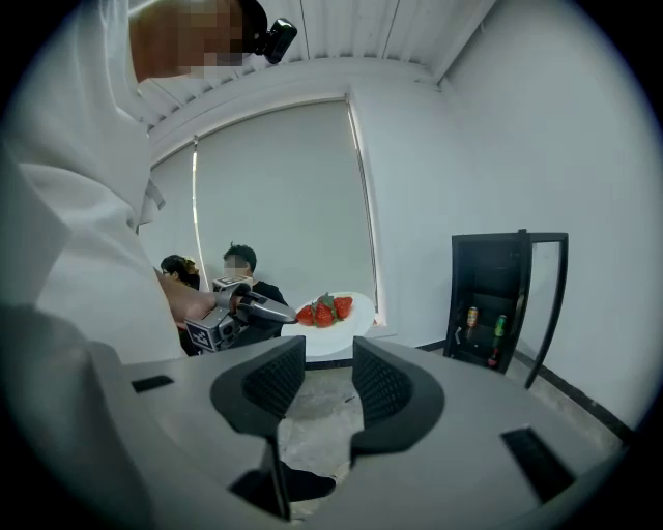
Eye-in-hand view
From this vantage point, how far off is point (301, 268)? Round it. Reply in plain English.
As far as I can tell, point (301, 268) is 134 cm from the camera.

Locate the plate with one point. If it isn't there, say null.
(348, 329)

